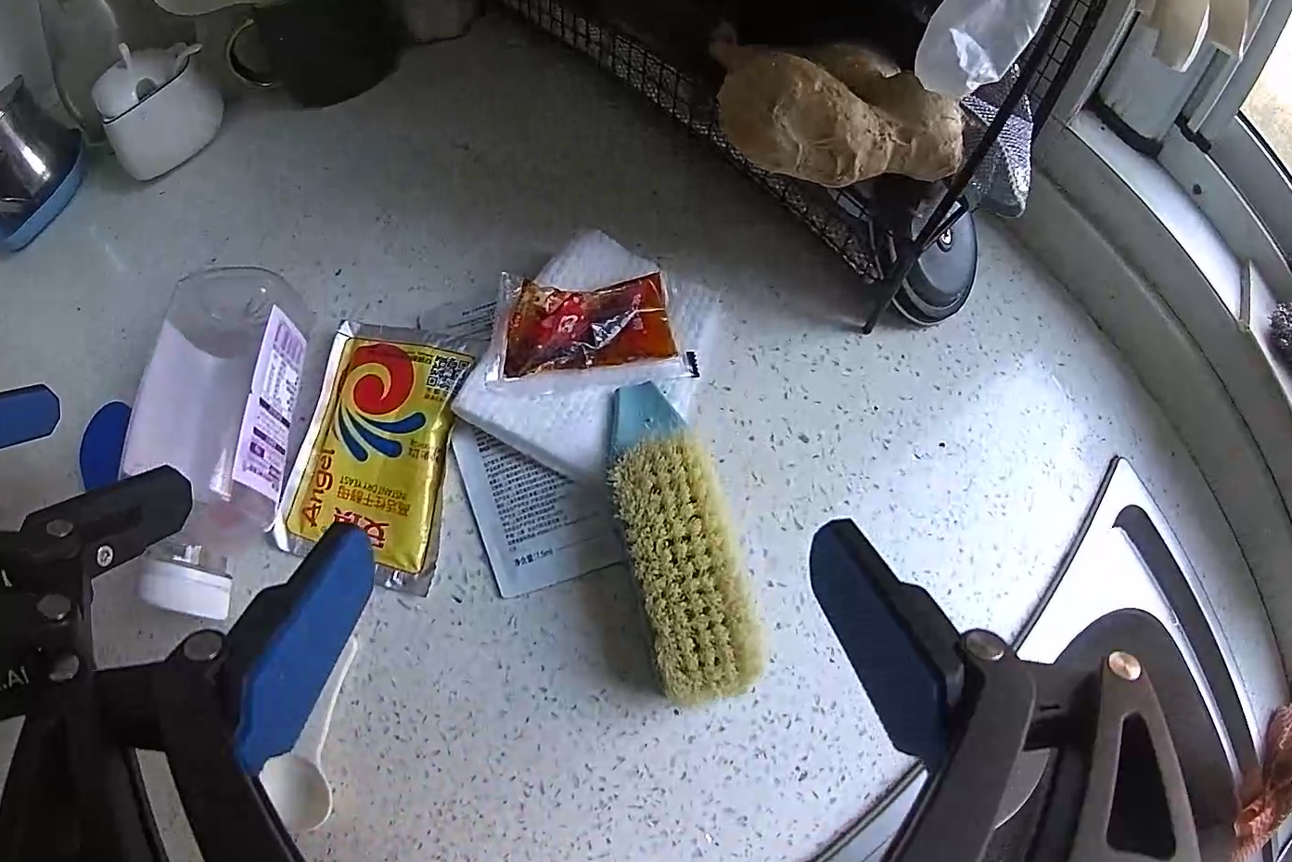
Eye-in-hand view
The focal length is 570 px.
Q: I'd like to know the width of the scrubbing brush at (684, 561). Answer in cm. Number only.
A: 3.3
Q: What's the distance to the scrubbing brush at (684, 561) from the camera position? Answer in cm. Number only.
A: 16.4
